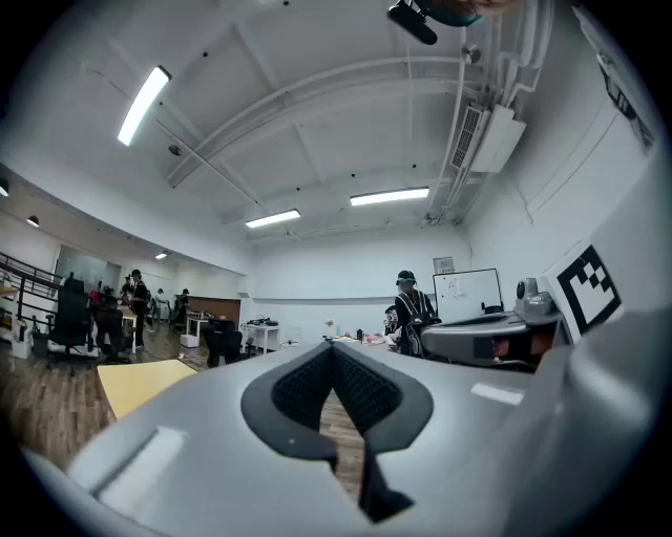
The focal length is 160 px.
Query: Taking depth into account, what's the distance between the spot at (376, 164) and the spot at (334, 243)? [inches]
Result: 85.1
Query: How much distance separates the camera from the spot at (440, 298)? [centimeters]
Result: 247.0
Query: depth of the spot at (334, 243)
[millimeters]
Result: 4039
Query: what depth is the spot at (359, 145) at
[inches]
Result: 80.8
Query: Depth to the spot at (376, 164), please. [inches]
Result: 92.6
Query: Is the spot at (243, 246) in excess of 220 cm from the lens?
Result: Yes
